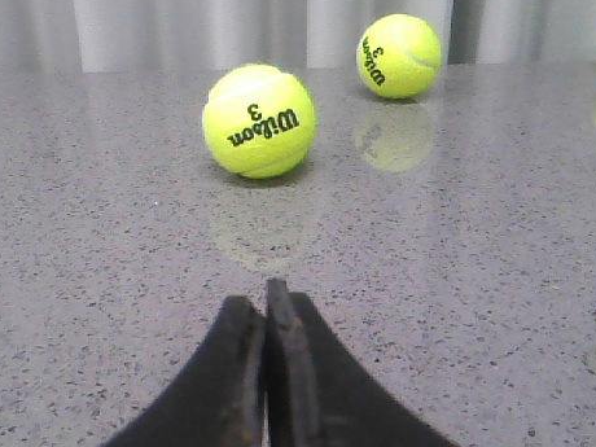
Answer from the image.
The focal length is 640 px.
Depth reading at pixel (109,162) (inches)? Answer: Estimated at 15.7 in.
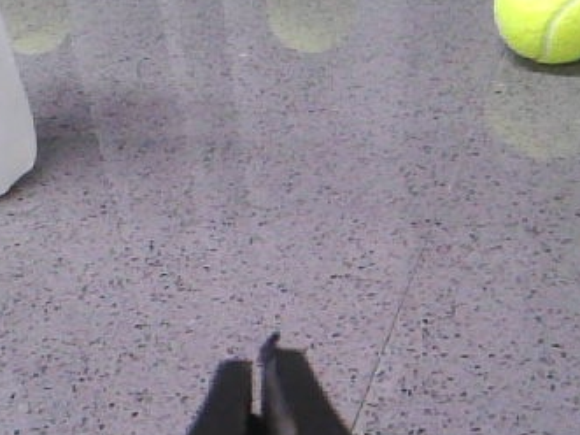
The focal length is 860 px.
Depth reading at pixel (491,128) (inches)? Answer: Estimated at 17.0 in.
